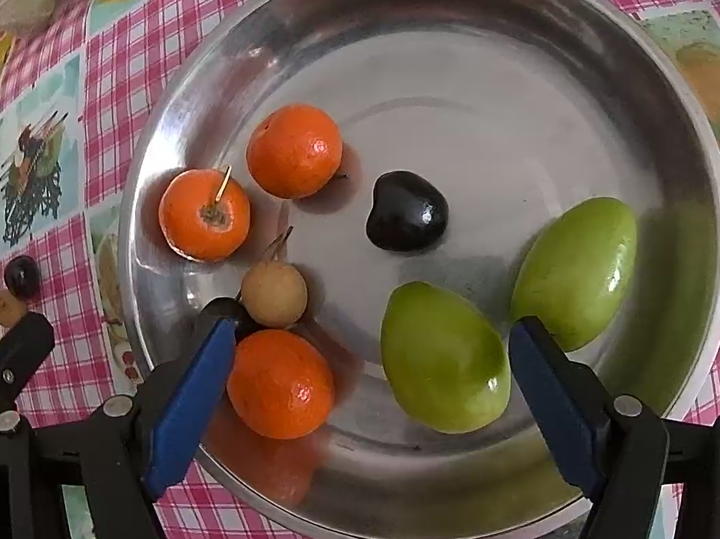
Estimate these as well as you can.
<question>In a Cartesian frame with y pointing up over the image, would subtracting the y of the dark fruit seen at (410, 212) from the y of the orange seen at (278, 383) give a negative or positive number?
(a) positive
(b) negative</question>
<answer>b</answer>
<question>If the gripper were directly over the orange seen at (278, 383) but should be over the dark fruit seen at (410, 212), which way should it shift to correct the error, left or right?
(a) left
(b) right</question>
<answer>b</answer>
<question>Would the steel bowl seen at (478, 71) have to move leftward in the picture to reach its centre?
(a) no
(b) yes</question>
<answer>b</answer>
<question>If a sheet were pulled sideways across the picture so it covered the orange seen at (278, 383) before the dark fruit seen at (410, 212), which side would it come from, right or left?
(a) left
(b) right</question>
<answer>a</answer>
